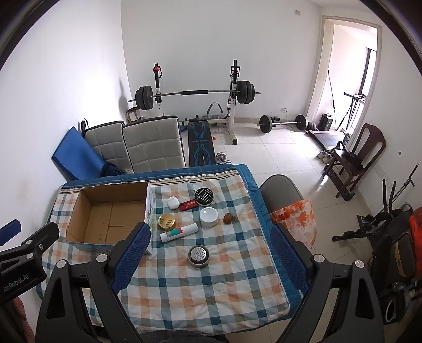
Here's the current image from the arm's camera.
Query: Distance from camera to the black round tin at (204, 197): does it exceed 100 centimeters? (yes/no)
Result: no
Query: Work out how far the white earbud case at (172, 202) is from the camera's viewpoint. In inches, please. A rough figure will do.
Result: The white earbud case at (172, 202) sits about 25 inches away.
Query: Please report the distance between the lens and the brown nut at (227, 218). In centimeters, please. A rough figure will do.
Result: It's about 58 centimeters away.
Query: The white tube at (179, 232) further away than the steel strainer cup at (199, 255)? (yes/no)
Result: yes
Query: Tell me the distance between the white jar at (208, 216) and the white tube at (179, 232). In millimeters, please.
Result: Roughly 119 millimeters.
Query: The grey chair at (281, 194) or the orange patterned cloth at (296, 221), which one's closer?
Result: The orange patterned cloth is nearer the lens.
